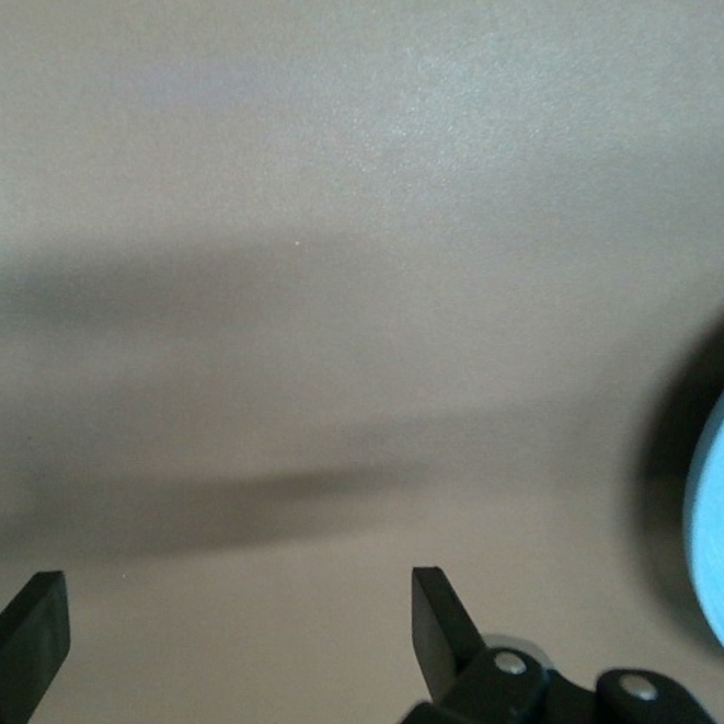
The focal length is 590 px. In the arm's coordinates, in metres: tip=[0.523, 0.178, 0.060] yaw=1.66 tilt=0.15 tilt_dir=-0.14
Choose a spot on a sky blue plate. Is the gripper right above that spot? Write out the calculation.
Sky blue plate: at (723, 481)
Where the gripper would land: (255, 475)
Error right in the picture: about 0.172 m
Error up in the picture: about 0.002 m
Picture right, in the arm's axes = (cos(yaw), sin(yaw)) = (cos(1.66), sin(1.66)) = (-0.089, 0.996)
Picture up, in the arm's axes = (-sin(yaw), cos(yaw)) = (-0.996, -0.089)
Move = error right * picture right + error up * picture up = 0.172 * (-0.089, 0.996) + 0.002 * (-0.996, -0.089) = (-0.017, 0.171) m
Target = tip + move = (0.523, 0.178) + (-0.017, 0.171) = (0.506, 0.349) m
Length of the move = sqrt((-0.017)^2 + 0.171^2) = 0.172 m
Lined up (within 0.02 m)? 0.172 >= 0.02, so no
